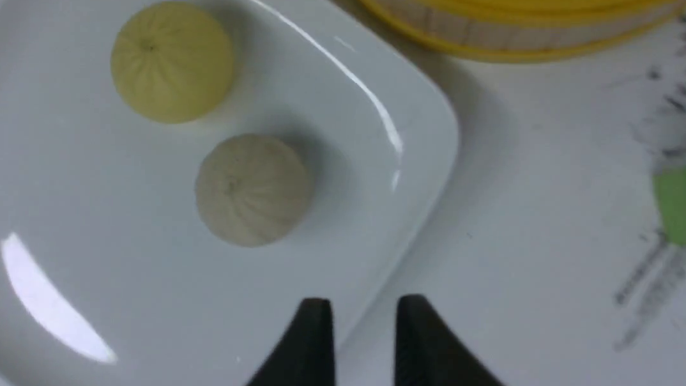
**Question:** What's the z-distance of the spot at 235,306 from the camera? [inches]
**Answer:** I'd say 10.8 in.

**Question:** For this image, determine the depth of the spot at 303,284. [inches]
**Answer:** Depth: 10.7 in.

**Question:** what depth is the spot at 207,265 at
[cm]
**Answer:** Roughly 27.7 cm.

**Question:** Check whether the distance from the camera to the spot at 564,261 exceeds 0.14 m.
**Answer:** Yes

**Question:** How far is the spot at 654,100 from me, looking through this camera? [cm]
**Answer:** Somewhere near 25.2 cm.

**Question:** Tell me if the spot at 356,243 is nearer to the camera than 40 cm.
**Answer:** Yes

